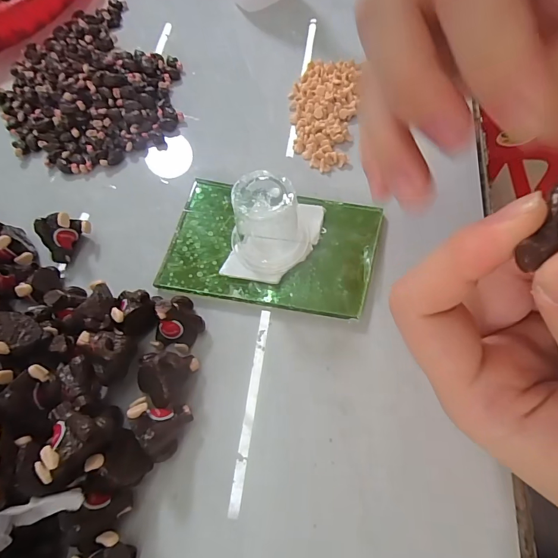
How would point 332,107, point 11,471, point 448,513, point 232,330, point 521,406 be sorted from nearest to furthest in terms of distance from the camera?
1. point 521,406
2. point 11,471
3. point 448,513
4. point 232,330
5. point 332,107

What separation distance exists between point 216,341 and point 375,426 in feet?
0.260

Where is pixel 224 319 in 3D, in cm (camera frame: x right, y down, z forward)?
(-2.6, 2.0, 18.5)

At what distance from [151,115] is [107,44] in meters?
0.089

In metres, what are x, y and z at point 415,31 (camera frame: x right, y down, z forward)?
(0.035, -0.063, 0.097)

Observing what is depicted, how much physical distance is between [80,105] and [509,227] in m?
0.251

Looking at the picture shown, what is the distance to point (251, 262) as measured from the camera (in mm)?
189

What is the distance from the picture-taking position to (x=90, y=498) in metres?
0.141

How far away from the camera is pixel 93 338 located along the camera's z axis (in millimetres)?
164

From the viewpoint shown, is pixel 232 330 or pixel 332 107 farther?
pixel 332 107

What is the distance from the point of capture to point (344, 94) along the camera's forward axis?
0.240 metres

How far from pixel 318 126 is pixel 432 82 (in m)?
0.136

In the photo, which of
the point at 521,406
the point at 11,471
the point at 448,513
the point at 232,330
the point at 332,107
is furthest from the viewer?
the point at 332,107

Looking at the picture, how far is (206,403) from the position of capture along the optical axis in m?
0.167

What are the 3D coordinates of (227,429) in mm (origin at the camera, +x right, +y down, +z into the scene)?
(-22, 63, 162)

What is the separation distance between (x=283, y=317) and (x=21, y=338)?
110 mm

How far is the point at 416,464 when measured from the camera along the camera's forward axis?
152 millimetres

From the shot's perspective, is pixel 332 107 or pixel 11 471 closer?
pixel 11 471

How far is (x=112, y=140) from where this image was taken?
0.769ft

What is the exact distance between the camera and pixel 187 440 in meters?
0.160

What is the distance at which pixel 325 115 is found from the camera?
0.777 ft

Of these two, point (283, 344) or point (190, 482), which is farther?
point (283, 344)
